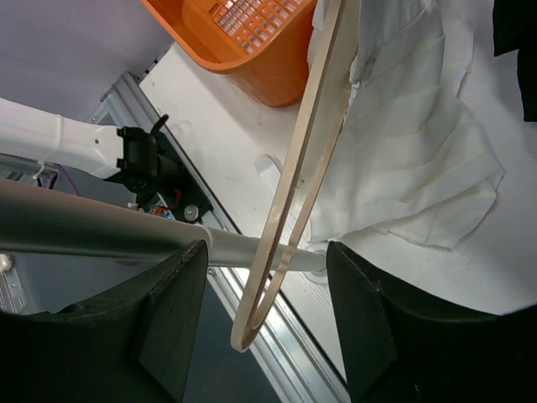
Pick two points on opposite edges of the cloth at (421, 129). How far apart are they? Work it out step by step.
True span ~ 30.6 cm
Edge pixels: (396, 234), (447, 21)
Span in pixels = sqrt((447 - 396)**2 + (234 - 21)**2) = 219 px
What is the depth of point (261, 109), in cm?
56.0
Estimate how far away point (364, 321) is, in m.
0.091
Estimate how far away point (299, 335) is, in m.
0.468
